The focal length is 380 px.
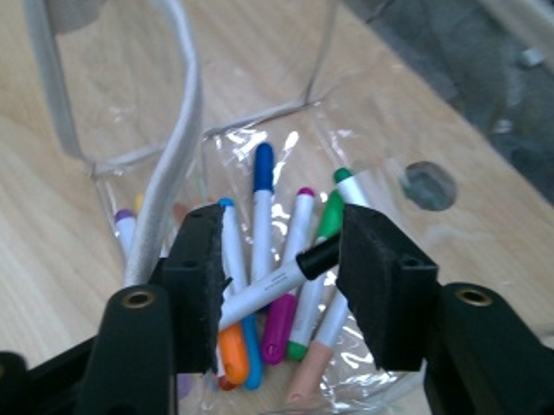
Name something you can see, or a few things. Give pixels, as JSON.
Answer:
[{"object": "pouch", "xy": [170, 173]}]

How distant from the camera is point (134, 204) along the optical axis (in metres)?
0.285

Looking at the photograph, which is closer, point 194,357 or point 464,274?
point 194,357

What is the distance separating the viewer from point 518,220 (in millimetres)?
341

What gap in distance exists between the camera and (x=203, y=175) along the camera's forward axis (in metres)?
0.305

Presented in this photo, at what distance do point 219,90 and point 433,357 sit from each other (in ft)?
1.028

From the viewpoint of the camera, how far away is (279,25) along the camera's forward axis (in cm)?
39.2

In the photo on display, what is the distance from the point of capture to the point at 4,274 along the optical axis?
24.8cm

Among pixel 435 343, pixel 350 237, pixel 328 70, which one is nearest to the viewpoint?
pixel 435 343

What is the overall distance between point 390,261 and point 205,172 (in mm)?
248

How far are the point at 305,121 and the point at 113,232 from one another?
0.626 feet

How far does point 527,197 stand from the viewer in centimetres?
35.2

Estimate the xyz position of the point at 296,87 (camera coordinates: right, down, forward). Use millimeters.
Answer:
(18, -115, 361)

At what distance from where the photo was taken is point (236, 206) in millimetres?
299

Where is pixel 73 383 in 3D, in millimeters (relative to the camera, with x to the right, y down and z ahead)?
(-35, 30, 62)

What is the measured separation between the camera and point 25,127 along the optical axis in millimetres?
296

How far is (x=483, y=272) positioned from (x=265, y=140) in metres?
0.208

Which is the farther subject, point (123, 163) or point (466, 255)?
point (466, 255)
